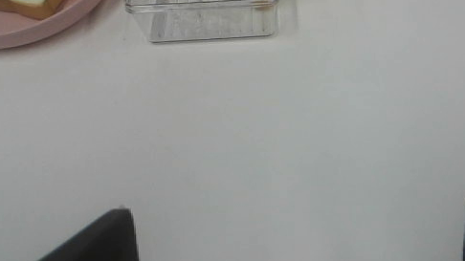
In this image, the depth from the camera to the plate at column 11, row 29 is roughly 451mm.
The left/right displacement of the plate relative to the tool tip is 257mm to the left.
